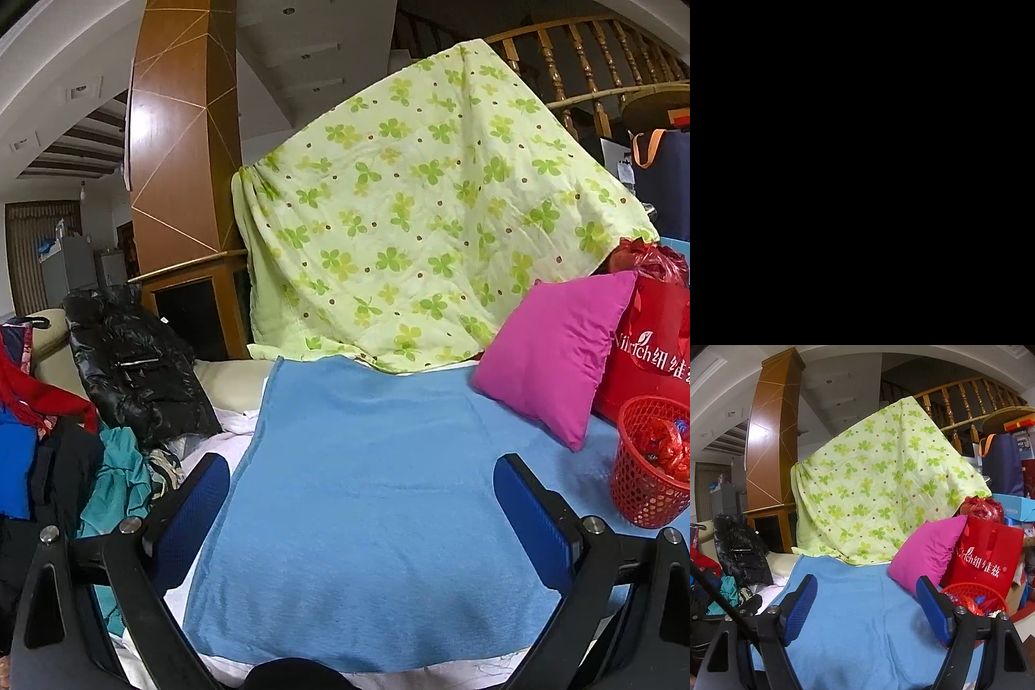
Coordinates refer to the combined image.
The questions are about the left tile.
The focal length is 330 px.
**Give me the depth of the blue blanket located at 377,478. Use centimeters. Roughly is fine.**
Maybe 55 cm.

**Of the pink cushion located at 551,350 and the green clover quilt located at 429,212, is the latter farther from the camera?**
yes

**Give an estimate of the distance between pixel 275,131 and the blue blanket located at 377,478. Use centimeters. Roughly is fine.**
About 462 cm apart.

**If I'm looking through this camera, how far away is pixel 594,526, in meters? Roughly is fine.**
Roughly 0.06 m.

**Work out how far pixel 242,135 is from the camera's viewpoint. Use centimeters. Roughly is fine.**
About 360 cm from the camera.

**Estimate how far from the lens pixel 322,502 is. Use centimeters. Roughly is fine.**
I'd estimate 52 cm.

